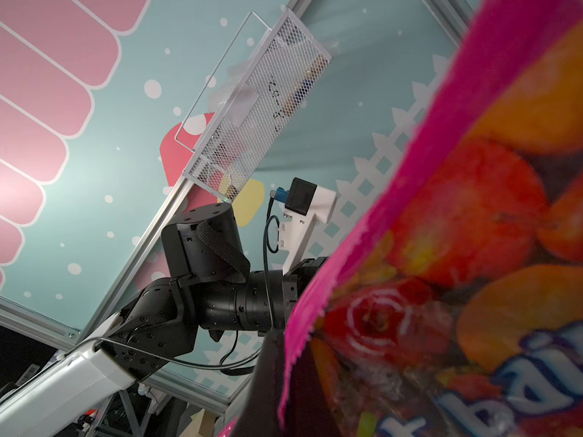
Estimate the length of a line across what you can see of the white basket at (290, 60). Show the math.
Real size: about 24.5 cm
Opposite edges: (195, 183), (313, 38)
Apparent size = sqrt((313 - 195)^2 + (183 - 38)^2) = 187 px
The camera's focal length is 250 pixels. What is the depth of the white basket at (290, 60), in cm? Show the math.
Distance from the camera = focal length * real size / apparent size = 250 * 24.5 / 187 = 32.8 cm
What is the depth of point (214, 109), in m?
0.483
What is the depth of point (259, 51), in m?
0.316
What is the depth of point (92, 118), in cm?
47.1
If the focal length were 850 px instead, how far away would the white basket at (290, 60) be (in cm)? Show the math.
Distance from the camera = focal length * real size / apparent size = 850 * 24.5 / 187 = 111.4 cm
